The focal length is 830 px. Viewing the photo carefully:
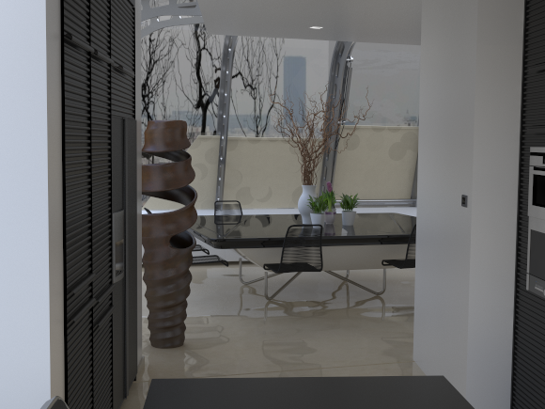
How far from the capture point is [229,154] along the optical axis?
11473 mm

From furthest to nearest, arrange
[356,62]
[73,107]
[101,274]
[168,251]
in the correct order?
[356,62]
[168,251]
[101,274]
[73,107]

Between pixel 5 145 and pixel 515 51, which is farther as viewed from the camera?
pixel 515 51

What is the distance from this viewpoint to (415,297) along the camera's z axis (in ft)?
20.8

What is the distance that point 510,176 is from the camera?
4.84m

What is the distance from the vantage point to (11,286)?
3235 mm

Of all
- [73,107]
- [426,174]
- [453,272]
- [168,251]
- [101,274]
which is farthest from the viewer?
[168,251]

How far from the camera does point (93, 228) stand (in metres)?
4.14

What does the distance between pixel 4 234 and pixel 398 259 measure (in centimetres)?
592

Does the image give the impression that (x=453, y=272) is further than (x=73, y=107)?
Yes

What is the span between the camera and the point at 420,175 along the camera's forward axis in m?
6.22

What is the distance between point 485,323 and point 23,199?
287cm

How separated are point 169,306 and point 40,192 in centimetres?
356

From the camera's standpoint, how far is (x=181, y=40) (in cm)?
1074

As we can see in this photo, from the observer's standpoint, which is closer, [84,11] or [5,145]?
[5,145]

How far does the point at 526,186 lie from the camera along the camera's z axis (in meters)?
4.75

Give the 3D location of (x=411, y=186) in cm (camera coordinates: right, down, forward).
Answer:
(208, -27, 1243)

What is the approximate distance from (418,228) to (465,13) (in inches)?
72.1

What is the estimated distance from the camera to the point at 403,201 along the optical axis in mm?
12378

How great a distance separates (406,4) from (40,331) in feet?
17.0

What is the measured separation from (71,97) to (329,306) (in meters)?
5.34

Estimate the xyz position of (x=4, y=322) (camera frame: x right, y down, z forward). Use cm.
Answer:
(-104, 46, 325)

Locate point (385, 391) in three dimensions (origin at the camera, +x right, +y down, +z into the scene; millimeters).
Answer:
(368, 608, 2695)
